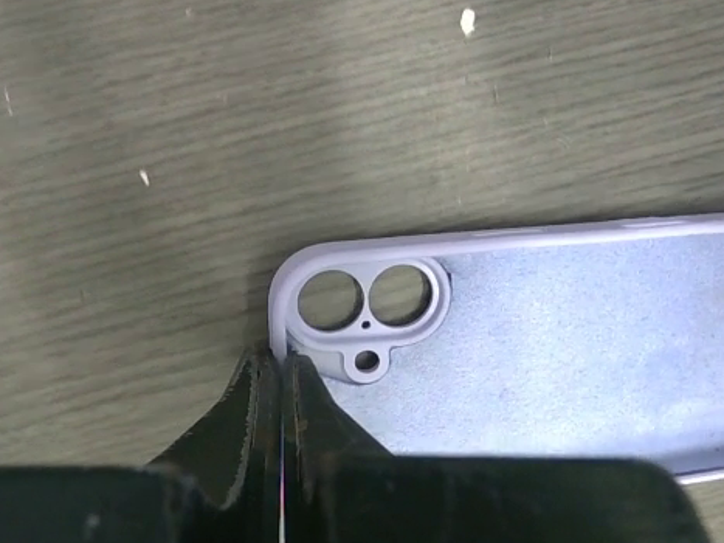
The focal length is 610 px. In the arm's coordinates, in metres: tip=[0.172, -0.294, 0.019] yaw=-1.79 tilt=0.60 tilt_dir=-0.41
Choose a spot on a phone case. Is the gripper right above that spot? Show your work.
Phone case: pixel (617, 337)
Where the gripper would land: (276, 359)
Error right in the picture ≈ 0.092 m
Error up in the picture ≈ 0.003 m
Picture right, in the arm's axes = (cos(yaw), sin(yaw)) = (cos(-1.79), sin(-1.79)) = (-0.217, -0.976)
Picture up, in the arm's axes = (-sin(yaw), cos(yaw)) = (0.976, -0.217)
Move = error right × picture right + error up × picture up = 0.092 × (-0.217, -0.976) + 0.003 × (0.976, -0.217) = (-0.017, -0.090) m
Target = tip + move = (0.172, -0.294) + (-0.017, -0.090) = (0.155, -0.384) m
Length of the move = √((-0.017)² + (-0.090)²) = 0.092 m
Lined up (within 0.02 m)? 0.092 ≥ 0.02, so no
